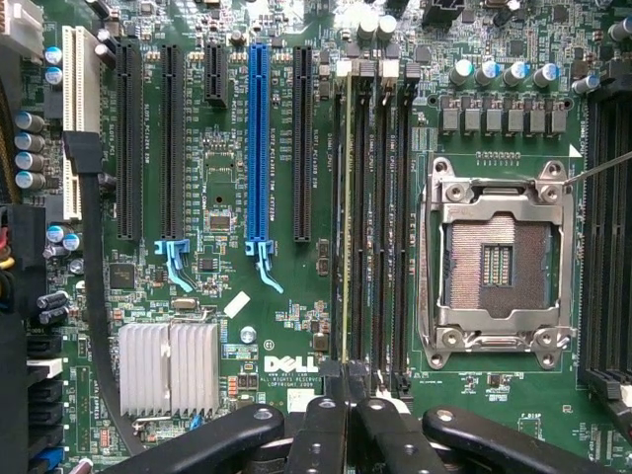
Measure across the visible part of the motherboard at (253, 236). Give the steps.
Real size ≈ 28.2 cm
Edge pixels: (41, 236), (623, 236)
Size in pixels = 623 - 41 = 582 px
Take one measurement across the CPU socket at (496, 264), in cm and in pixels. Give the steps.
Real size ≈ 8.4 cm
Edge pixels: (496, 180), (496, 352)
Size in pixels = 352 - 180 = 172 px
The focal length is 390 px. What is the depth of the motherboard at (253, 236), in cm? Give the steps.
Depth = focal length · real size / size in pixels = 390 · 28.2 / 582 = 18.9 cm
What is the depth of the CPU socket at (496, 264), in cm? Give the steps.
Depth = focal length · real size / size in pixels = 390 · 8.4 / 172 = 19.0 cm
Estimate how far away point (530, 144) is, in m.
0.190
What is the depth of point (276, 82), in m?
0.187
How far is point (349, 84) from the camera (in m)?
0.154
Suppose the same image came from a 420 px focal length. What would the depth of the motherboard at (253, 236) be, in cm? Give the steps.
Depth = focal length · real size / size in pixels = 420 · 28.2 / 582 = 20.4 cm
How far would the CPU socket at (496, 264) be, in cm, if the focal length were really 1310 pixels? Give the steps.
Depth = focal length · real size / size in pixels = 1310 · 8.4 / 172 = 64.0 cm
